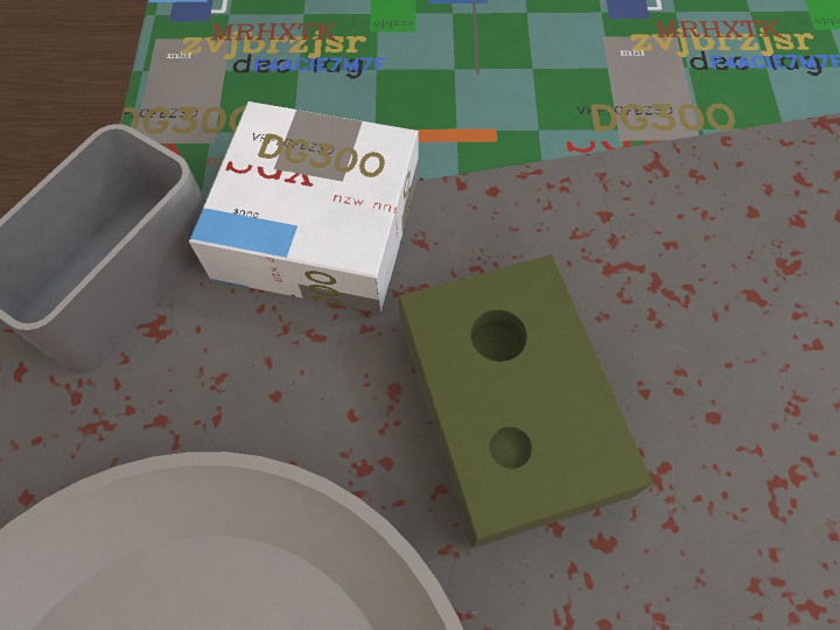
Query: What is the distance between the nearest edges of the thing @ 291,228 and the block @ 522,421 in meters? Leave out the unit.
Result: 0.008
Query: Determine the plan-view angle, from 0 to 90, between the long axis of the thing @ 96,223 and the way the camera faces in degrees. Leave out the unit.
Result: 34
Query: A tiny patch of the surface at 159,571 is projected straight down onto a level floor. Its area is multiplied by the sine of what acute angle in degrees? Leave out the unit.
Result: 90
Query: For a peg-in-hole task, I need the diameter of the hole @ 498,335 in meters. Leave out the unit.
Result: 0.020
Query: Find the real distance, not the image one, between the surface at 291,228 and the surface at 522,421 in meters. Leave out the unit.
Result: 0.111
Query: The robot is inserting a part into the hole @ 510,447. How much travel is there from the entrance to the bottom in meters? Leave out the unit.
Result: 0.005
